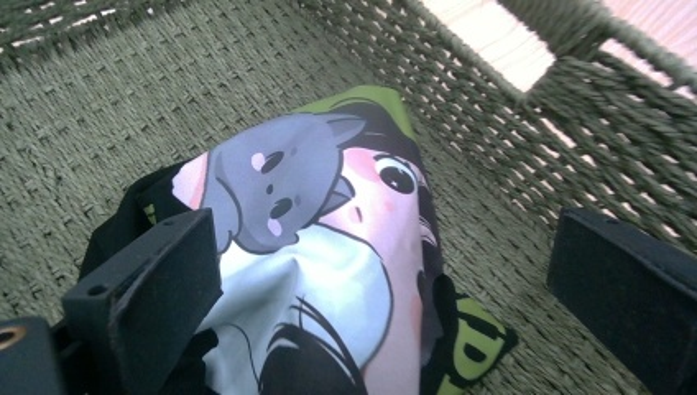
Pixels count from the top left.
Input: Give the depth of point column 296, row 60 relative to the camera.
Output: 24.3 cm
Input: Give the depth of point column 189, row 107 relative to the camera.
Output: 21.6 cm
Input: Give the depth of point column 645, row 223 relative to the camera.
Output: 15.7 cm
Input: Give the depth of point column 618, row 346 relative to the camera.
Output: 7.3 cm
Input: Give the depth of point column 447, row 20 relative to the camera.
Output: 28.8 cm
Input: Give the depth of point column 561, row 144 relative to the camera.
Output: 16.5 cm
